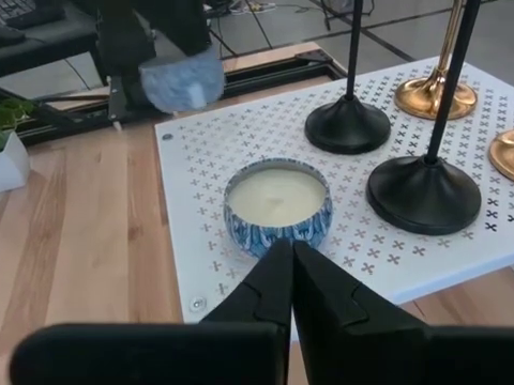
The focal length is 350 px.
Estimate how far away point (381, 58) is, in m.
2.50
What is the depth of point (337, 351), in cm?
6.0
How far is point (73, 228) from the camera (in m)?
0.46
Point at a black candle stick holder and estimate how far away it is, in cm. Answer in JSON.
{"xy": [423, 196], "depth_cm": 20.4}
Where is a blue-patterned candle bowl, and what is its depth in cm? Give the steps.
Location: (254, 235)
Edge pixels: (224, 215), (329, 196)
Size in pixels = √((329 - 224)² + (215 - 196)²) = 107 px
Real size ≈ 5.7 cm
Distance from the camera = focal length × real size / size in pixels = 350 × 5.7 / 107 = 18.6 cm
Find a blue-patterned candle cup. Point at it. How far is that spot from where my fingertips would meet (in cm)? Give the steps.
Where the fingertips would meet: at (291, 253), depth ≈ 10.9 cm
Blue-patterned candle cup: at (277, 199), depth ≈ 19.2 cm
Ahead = object depth - fingertip depth = 19.2 - 10.9 = 8.3 cm
Right of the fingertips ≈ 0.0 cm
Down from the fingertips ≈ -1.6 cm
Distance = √(ahead² + right² + down²) = √(8.3² + 0.0² + (-1.6)²) = 8.5 cm
